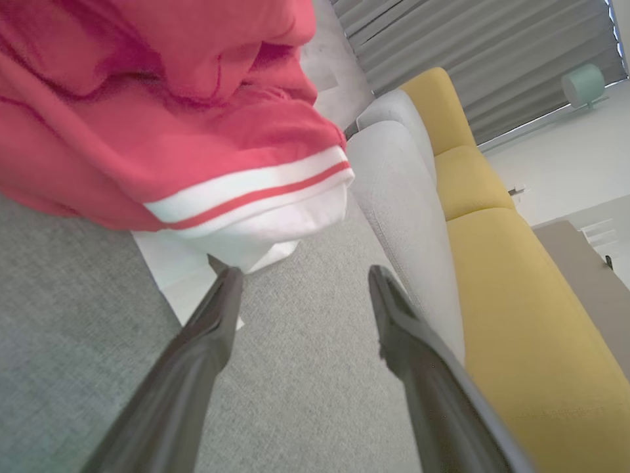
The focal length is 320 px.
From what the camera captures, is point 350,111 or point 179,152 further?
point 350,111

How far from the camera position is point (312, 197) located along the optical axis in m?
0.124

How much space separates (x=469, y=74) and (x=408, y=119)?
6.041ft

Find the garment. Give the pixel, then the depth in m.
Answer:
[113, 131], 0.100 m

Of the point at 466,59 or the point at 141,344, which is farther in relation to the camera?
the point at 466,59

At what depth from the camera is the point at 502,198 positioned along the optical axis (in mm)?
1664

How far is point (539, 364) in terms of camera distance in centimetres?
78.6

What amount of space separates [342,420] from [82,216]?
0.190m

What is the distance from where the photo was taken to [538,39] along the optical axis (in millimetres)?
2892

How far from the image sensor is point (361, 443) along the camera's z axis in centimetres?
21.5

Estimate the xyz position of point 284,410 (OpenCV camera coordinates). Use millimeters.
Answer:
(-17, 94, 169)

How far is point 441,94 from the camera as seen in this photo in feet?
8.390

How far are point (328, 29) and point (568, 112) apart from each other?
2273 mm

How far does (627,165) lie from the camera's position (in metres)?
1.810

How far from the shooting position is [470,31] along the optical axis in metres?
2.975

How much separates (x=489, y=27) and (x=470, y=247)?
2639 mm

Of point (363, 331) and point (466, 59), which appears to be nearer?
point (363, 331)

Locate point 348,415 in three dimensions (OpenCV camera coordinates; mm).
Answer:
(23, 122, 213)
